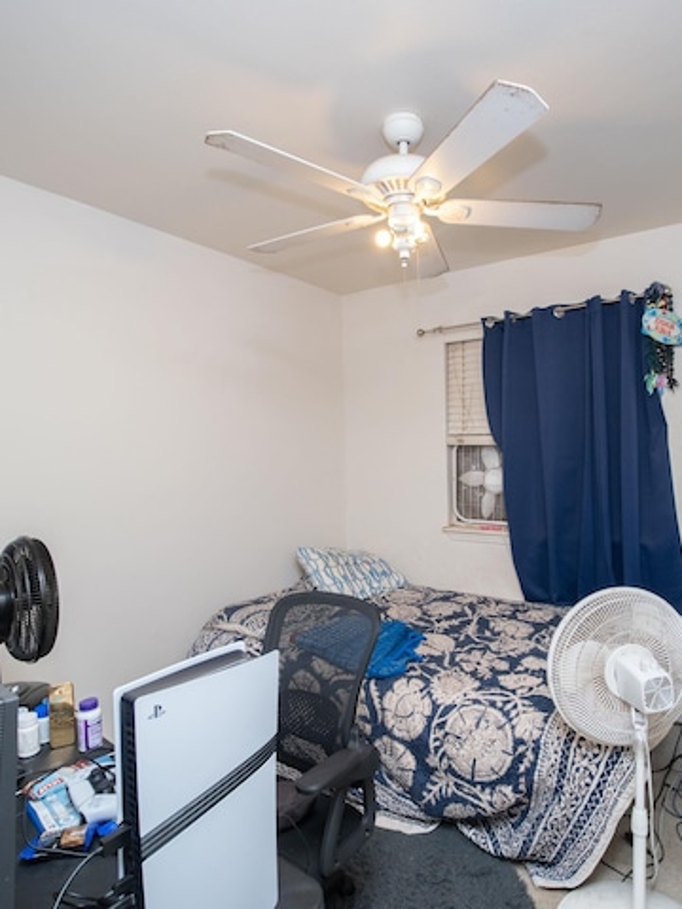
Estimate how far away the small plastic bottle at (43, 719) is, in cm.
150.6
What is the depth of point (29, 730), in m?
1.437
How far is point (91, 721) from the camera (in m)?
1.466
